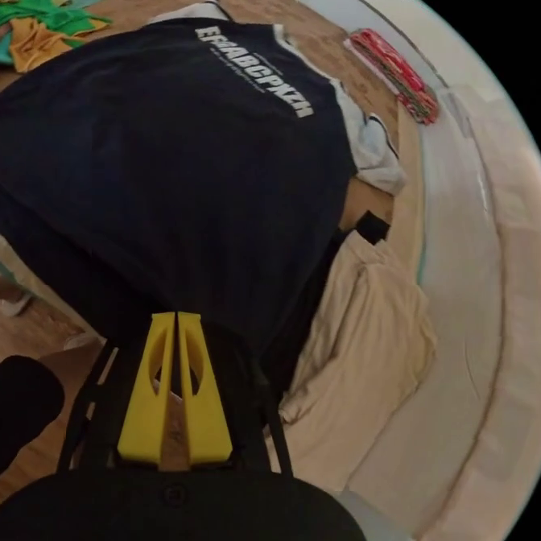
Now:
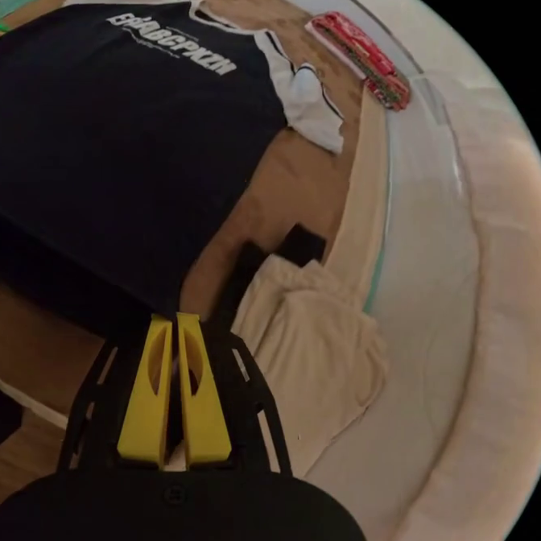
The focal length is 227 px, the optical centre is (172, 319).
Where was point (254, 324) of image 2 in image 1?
[343, 286]
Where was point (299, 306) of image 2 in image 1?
[374, 275]
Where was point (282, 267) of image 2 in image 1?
[360, 243]
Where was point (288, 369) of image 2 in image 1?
[369, 328]
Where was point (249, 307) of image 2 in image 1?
[338, 272]
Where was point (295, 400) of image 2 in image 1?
[372, 360]
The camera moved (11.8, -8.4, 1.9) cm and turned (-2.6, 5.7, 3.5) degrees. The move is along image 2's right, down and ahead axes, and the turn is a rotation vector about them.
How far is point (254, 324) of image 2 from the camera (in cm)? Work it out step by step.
Match in image 1: (343, 286)
Lens distortion: too large to triangulate
Depth by eye ≈ 28.5 cm
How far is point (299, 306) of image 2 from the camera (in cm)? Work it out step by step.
Match in image 1: (374, 275)
Lens distortion: too large to triangulate
Depth by eye ≈ 28.0 cm
